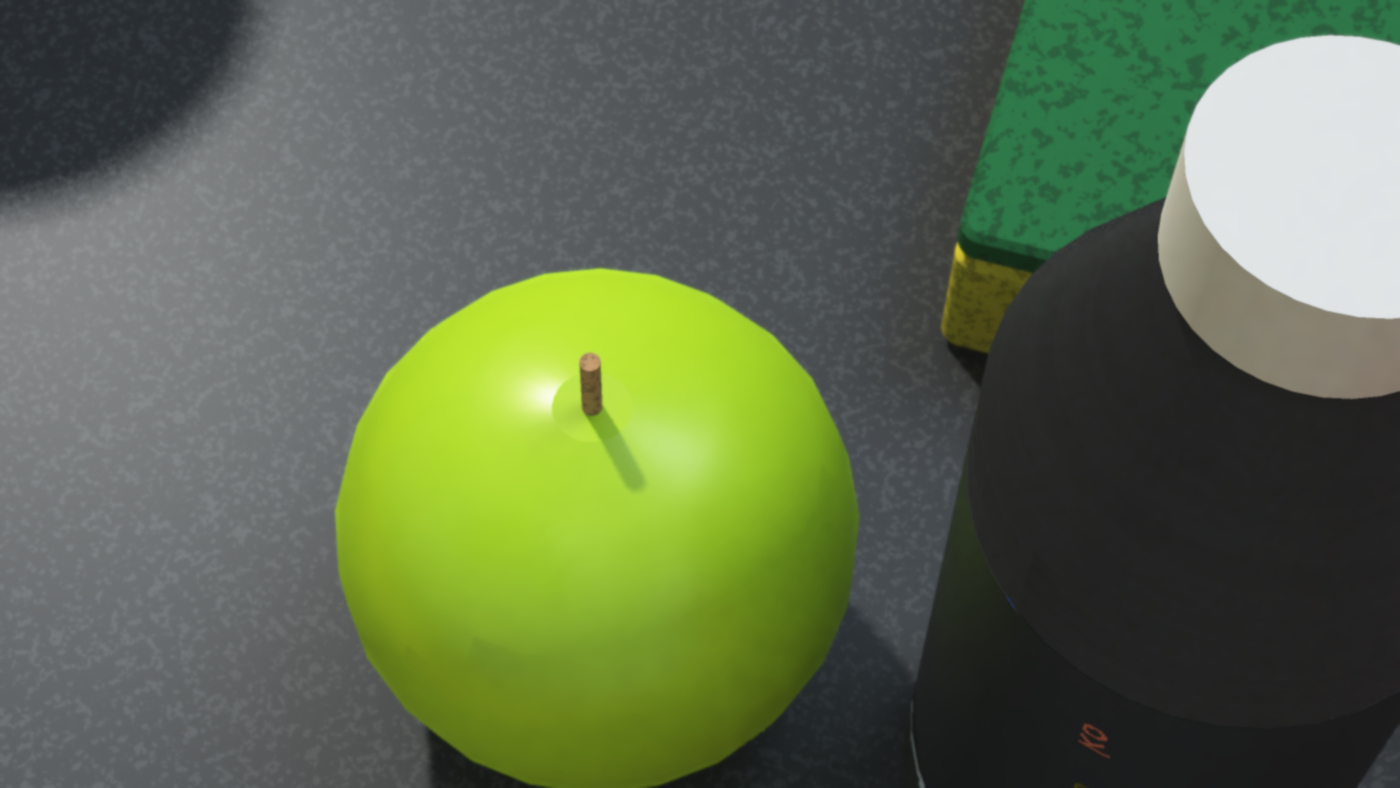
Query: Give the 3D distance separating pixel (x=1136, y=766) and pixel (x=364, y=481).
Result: 10.0 cm.
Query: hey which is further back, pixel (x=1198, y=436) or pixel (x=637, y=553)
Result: Pixel (x=637, y=553).
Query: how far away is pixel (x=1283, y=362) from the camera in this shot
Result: 20.8 cm.
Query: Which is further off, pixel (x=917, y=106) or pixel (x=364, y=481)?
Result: Pixel (x=917, y=106).
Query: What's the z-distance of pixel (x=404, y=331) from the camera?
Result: 36.2 cm.
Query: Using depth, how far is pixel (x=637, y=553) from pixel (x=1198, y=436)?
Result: 8.1 cm.
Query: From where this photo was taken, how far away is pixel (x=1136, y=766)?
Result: 25.4 cm.
